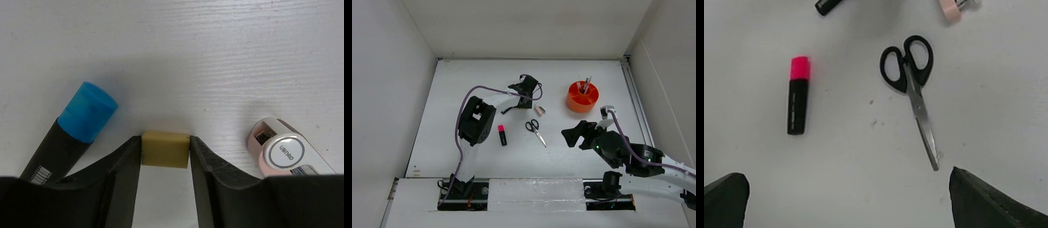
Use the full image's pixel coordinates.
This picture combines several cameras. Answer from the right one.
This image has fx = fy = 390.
1. depth of the scissors @ x=914, y=92
A: 0.434 meters
B: 0.252 meters
A: 0.434 meters
2. Which way is the scissors @ x=914, y=92, left or right of the gripper jaws?
A: left
B: right
B: right
